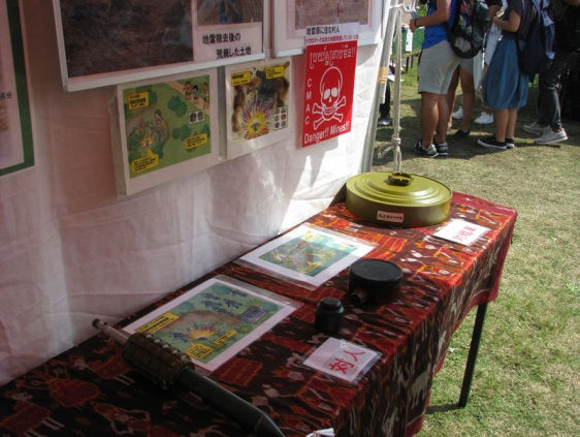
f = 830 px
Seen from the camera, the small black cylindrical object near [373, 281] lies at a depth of 1.82m.
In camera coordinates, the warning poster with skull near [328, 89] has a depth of 2.17m.
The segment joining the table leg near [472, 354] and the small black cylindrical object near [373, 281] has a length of 0.74m.
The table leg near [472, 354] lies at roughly 2.42m from the camera.
